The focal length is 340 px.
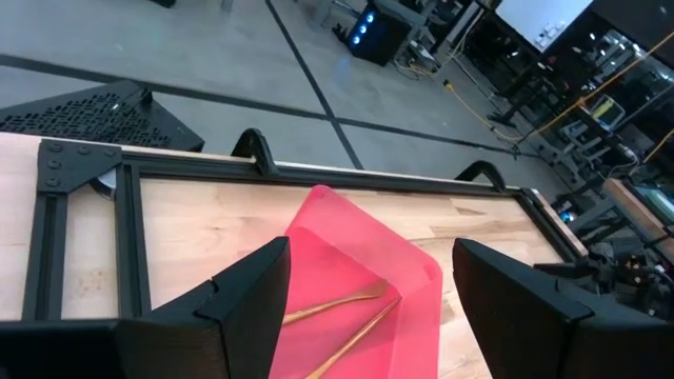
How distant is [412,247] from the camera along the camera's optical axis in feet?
1.30

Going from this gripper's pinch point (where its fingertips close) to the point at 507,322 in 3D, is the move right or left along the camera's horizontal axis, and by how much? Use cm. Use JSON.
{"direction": "right", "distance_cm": 2.8}

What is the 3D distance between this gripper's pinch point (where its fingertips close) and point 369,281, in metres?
0.32

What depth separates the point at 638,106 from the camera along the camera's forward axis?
10.817 feet

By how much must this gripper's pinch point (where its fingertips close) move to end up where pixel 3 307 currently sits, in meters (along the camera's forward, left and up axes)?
(0.118, 0.237, -0.058)

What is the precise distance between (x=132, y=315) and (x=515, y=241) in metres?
0.68

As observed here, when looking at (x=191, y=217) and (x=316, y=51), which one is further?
(x=316, y=51)

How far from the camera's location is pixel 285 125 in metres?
1.84

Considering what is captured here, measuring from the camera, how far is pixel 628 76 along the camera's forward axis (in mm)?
3313

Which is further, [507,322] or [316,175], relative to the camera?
[316,175]

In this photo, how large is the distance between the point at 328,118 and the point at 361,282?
179.7cm

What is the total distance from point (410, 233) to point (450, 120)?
2931mm

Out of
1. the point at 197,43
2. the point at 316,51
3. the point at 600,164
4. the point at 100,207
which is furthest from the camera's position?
the point at 600,164

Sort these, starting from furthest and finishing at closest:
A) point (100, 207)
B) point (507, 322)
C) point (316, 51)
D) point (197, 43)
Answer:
1. point (316, 51)
2. point (197, 43)
3. point (100, 207)
4. point (507, 322)

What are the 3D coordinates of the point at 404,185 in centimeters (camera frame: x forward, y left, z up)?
(58.2, -11.0, 1.2)

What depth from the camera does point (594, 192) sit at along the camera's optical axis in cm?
305.9

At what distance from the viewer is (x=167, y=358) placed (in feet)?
0.14

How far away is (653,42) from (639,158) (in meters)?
1.11

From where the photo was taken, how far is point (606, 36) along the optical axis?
10.671ft

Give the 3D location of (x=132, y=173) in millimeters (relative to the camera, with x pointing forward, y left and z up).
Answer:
(322, 198, 19)

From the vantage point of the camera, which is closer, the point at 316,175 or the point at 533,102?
the point at 316,175

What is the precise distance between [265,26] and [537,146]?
3072 millimetres

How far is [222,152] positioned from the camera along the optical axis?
1488 millimetres

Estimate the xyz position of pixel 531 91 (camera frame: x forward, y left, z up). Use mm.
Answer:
(3650, -2058, 1098)

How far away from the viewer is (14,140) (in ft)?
0.98

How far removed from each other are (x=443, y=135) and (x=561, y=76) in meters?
1.57

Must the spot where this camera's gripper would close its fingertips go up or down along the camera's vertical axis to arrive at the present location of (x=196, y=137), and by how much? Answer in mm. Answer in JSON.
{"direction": "up", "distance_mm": 143}
